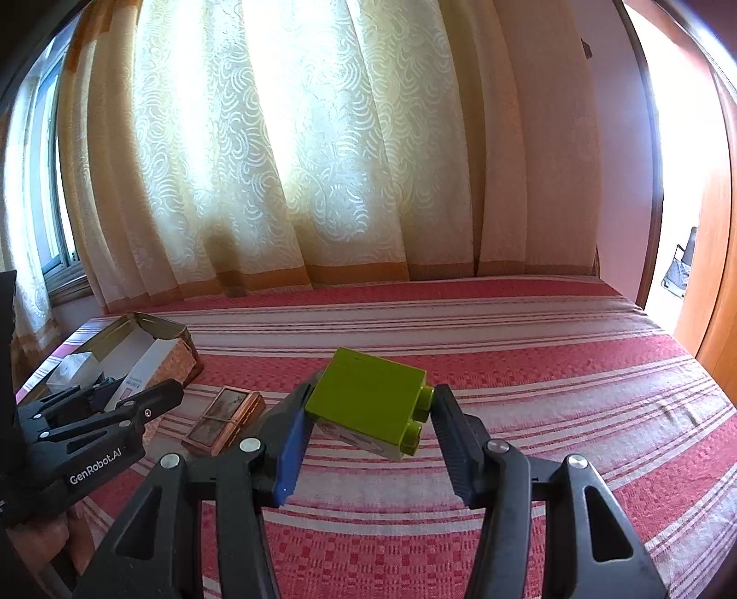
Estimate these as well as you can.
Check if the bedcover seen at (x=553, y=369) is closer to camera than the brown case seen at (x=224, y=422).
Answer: nope
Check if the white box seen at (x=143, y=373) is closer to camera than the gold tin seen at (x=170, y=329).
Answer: yep
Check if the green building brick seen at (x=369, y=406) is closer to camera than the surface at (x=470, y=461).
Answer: nope
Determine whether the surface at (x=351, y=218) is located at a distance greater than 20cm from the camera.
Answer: yep
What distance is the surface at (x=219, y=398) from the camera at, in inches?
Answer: 8in
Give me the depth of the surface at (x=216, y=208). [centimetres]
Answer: 39cm
